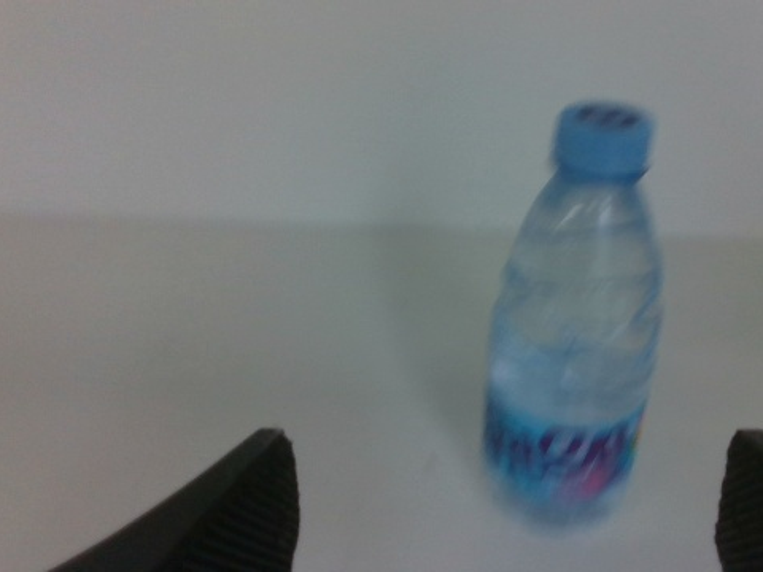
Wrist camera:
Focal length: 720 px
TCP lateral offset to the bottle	right by 0.028m
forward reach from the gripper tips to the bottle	0.124m
